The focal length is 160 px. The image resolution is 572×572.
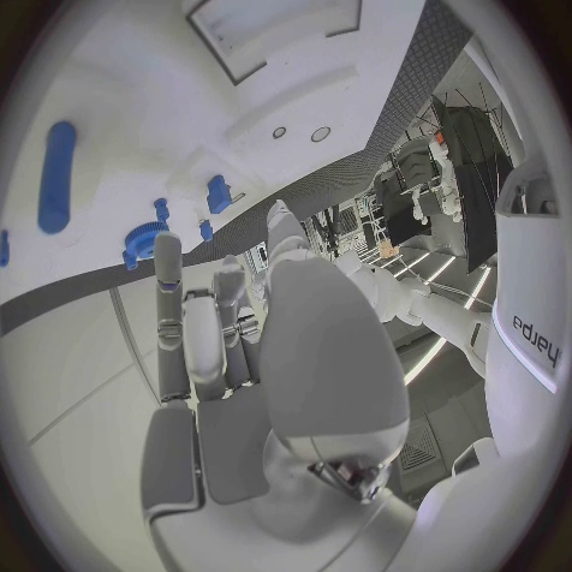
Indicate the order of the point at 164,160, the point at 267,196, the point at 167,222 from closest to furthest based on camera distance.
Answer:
the point at 164,160, the point at 167,222, the point at 267,196

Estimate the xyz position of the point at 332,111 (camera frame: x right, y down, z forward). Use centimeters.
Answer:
(4.3, -12.6, 11.0)

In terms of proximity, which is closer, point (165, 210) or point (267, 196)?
point (165, 210)

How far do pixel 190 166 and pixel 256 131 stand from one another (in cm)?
6.3

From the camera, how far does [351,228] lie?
2617 millimetres

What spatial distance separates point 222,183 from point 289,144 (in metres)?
0.07

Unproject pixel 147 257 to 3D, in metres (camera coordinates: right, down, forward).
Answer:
(-0.193, -0.032, 0.174)

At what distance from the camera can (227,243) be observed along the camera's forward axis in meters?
0.45

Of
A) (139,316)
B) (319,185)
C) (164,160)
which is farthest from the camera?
(139,316)

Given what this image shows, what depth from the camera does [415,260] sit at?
3.02 m

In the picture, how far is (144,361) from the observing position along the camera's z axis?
0.83 m

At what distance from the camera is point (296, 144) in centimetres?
14.5

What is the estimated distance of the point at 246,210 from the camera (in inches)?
11.35

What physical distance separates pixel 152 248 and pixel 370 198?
4033mm

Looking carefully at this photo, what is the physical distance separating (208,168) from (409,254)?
4320 mm

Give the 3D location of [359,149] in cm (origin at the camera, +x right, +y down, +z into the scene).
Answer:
(11.9, -17.3, 20.7)

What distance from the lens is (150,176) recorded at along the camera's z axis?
0.09 meters

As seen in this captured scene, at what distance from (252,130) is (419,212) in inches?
126.98

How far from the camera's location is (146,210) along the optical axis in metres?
0.12

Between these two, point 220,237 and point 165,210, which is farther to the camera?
point 220,237

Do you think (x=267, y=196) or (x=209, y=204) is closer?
(x=209, y=204)

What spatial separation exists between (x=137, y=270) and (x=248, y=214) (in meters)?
0.26

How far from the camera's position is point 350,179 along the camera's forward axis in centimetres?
36.1
